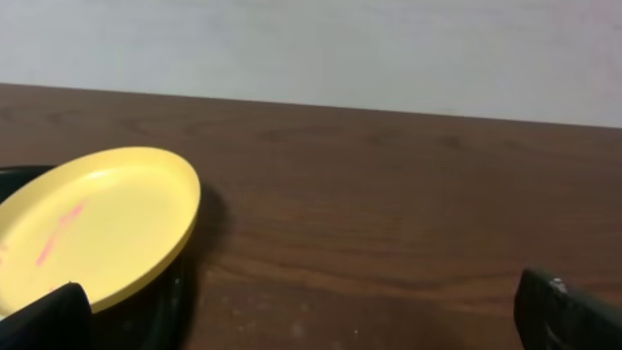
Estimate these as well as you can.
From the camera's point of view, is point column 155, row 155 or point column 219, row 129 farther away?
Point column 219, row 129

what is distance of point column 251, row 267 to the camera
34.9 cm

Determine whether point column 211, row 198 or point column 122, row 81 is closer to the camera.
Point column 211, row 198

